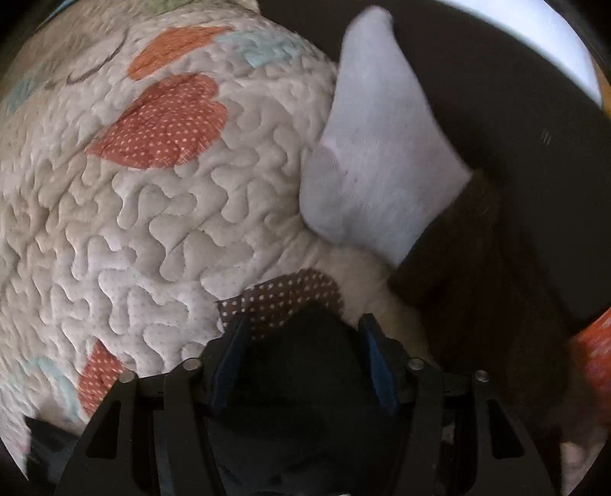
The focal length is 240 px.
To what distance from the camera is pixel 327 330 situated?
12.2cm

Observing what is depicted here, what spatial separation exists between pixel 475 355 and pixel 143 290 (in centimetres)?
18.8

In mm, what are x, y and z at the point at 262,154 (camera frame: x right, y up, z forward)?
(-25, 61, 129)

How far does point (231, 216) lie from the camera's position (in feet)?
0.40

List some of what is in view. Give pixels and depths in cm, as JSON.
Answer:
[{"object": "white sock", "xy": [374, 153], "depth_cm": 11.1}, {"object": "pants", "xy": [306, 343], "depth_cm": 11.5}, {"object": "patchwork quilt", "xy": [153, 229], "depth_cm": 11.0}]

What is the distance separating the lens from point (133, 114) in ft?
0.34

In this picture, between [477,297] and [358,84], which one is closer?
[477,297]

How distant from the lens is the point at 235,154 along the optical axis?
124mm

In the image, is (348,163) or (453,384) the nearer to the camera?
(453,384)

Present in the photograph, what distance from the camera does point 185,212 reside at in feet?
0.38

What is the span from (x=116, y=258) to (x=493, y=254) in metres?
0.20

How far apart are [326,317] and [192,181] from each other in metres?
0.11

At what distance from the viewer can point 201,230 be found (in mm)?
117

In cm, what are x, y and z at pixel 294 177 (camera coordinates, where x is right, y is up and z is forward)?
(-0.5, 4.8, 13.7)

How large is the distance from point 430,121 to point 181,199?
14.8 centimetres

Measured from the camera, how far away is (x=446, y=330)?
110 millimetres

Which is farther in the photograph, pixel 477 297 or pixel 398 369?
pixel 477 297

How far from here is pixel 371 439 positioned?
8.0cm
